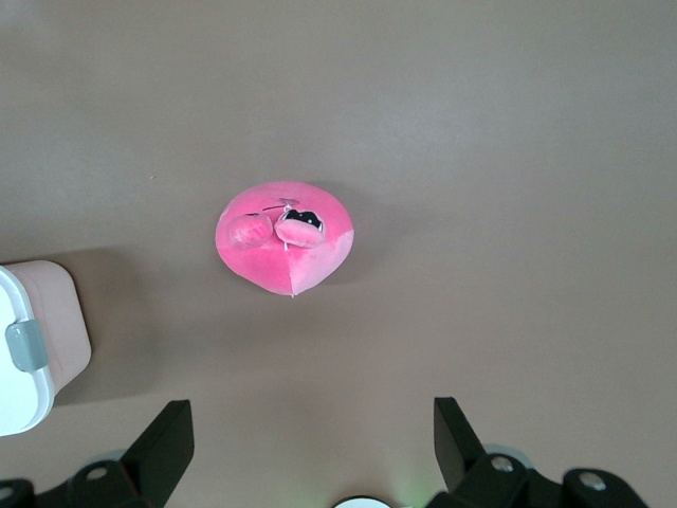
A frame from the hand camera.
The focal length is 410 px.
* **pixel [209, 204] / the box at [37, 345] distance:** 29.4 cm
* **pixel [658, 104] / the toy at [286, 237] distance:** 57.9 cm
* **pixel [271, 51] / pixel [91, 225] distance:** 39.0 cm
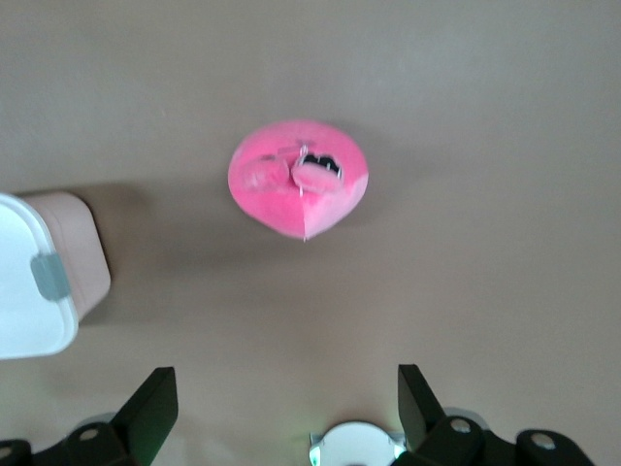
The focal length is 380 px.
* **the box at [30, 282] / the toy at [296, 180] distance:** 39.3 cm
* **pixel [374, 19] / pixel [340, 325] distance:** 47.7 cm
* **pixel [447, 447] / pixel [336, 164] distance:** 35.3 cm
